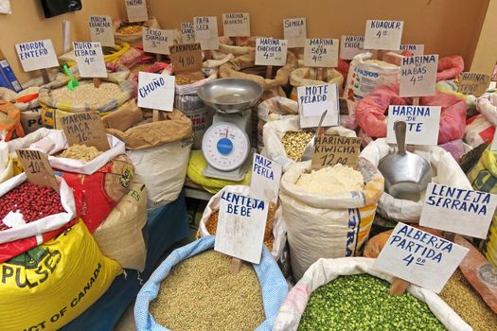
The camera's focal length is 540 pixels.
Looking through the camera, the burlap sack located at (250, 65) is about 2803 mm away.
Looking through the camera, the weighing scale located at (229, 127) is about 2225 mm away.
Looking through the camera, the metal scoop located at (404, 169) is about 1973 mm away.
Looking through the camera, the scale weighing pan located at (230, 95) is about 2440 mm away.
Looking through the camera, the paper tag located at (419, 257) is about 1584 mm away.
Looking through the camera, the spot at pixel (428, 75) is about 2152 mm away.
